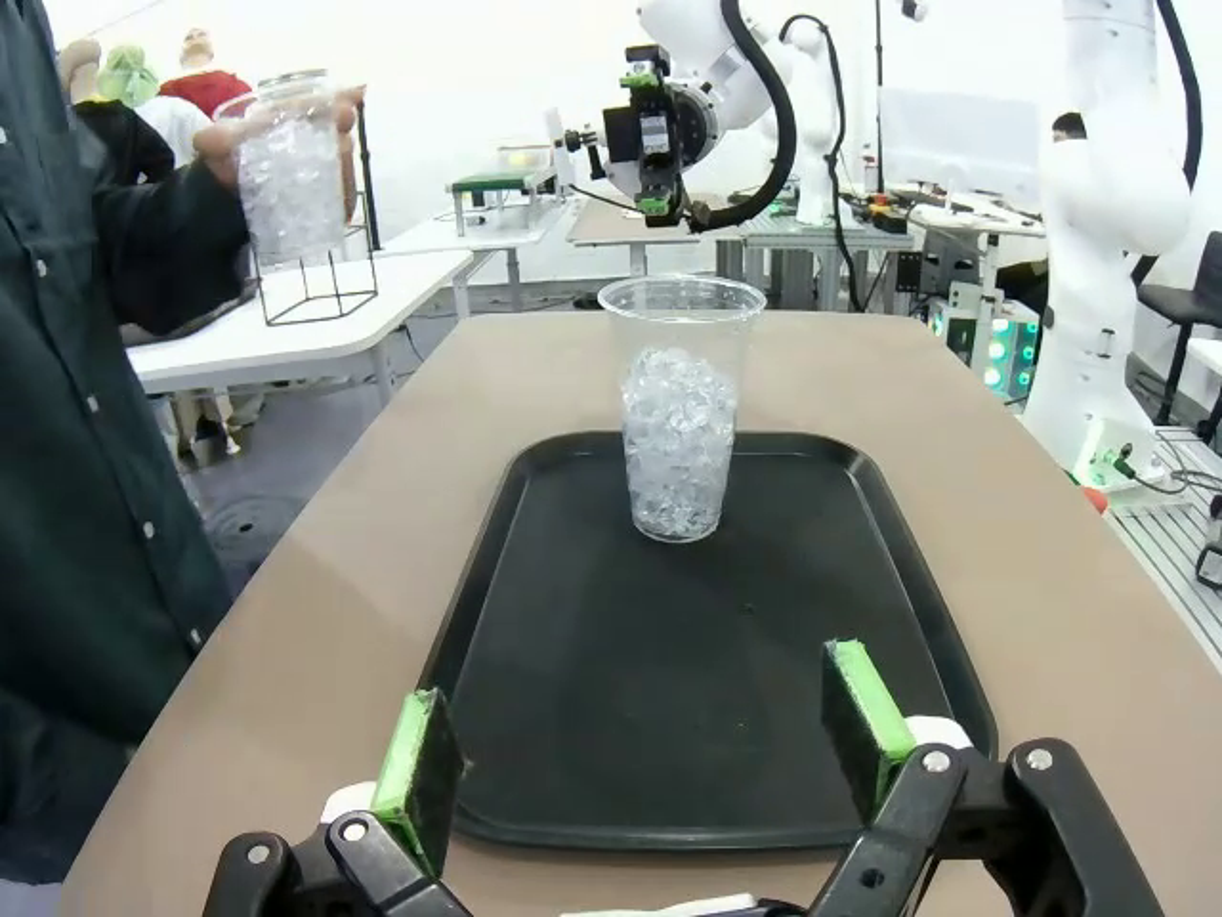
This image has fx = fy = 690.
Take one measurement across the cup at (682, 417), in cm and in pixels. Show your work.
Real size ≈ 16.0 cm
Edge pixels: (682, 276), (682, 541)
Apparent size = 541 - 276 = 265 px
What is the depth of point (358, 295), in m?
1.029
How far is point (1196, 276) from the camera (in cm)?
219.1
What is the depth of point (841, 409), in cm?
58.6
